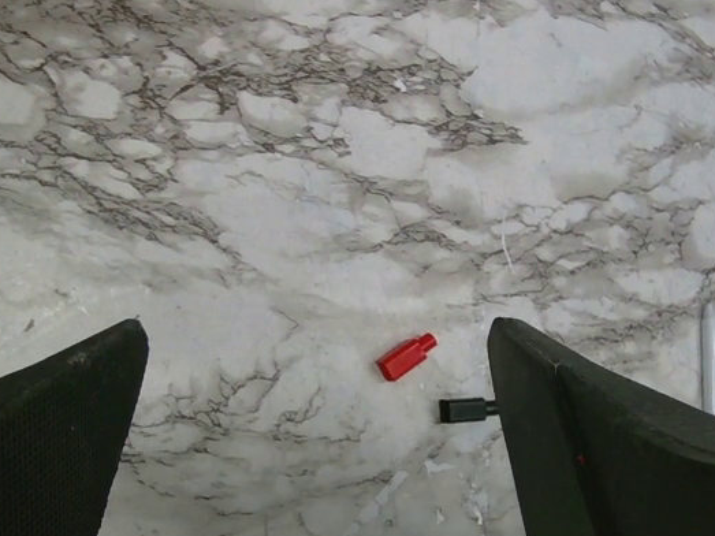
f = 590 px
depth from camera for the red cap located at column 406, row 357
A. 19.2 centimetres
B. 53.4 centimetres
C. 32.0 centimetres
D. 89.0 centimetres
C
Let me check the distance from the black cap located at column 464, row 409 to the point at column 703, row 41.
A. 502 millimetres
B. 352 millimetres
B
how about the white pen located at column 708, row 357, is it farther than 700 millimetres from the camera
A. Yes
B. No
B
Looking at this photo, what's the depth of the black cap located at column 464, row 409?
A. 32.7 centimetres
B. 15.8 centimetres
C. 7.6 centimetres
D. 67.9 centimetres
A
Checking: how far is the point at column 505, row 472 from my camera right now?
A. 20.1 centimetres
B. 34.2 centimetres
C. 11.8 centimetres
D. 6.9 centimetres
B
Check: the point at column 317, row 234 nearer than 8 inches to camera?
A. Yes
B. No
B
